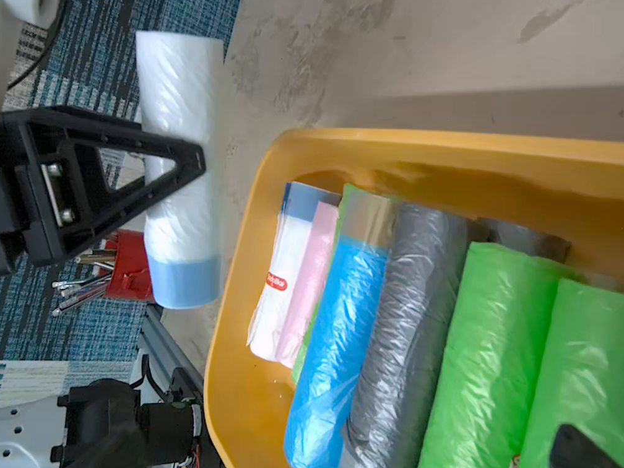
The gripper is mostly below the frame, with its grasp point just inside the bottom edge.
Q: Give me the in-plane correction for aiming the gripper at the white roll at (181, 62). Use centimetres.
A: left by 8.6 centimetres, then up by 5.5 centimetres
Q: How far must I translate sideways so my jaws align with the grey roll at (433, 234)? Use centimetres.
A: right by 4.1 centimetres
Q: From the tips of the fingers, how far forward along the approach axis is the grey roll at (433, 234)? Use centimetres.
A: 11.0 centimetres
